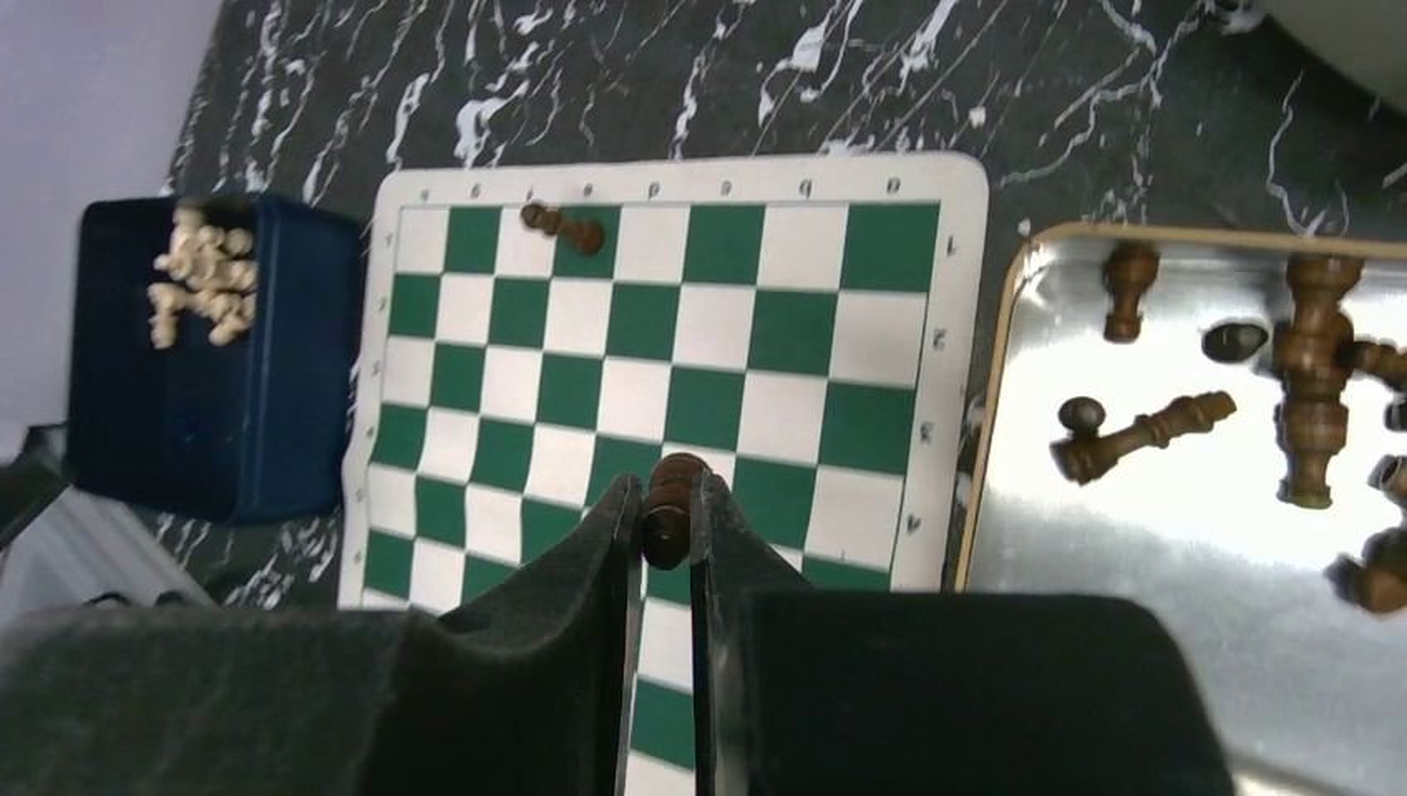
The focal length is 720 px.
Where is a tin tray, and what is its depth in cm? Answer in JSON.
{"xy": [1180, 538], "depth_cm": 24.6}
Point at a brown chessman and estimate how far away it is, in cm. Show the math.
Pixel: (578, 231)
Opposite edges: (525, 206), (602, 244)
Apparent size = √((602 - 525)² + (244 - 206)²) = 86 px
Real size ≈ 4.0 cm
Depth = focal length · real size / apparent size = 720 · 4.0 / 86 = 33.5 cm
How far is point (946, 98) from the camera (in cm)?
28.6
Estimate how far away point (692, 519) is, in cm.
12.3
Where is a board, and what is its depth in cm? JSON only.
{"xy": [749, 340], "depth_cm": 31.7}
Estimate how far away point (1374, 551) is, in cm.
22.3
